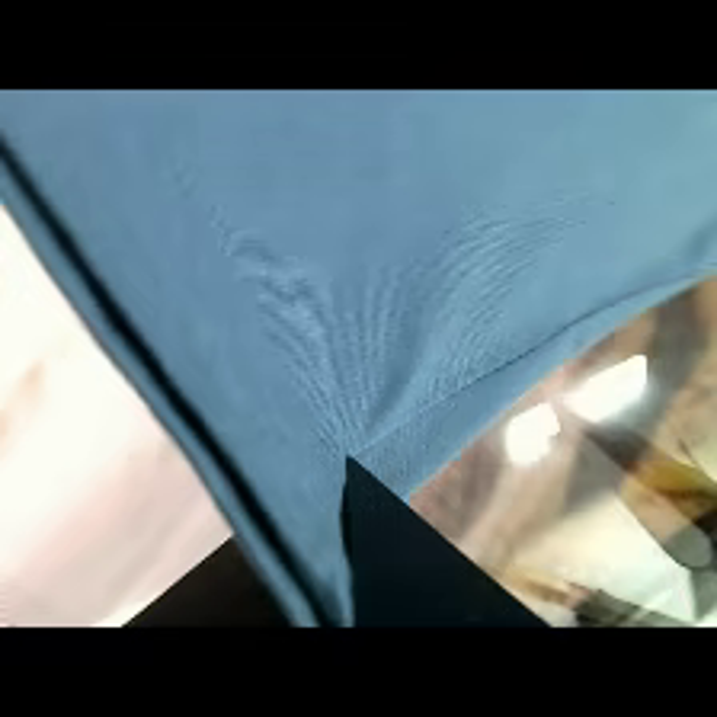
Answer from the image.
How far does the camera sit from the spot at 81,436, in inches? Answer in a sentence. It's 8.9 inches away.
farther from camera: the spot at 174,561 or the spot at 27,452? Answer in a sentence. The spot at 174,561 is more distant.
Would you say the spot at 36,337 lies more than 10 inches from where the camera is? no
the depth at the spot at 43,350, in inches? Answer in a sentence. It's about 8.3 inches away.
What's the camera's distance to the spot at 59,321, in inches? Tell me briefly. Estimated at 8.2 inches.
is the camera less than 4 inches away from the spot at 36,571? no
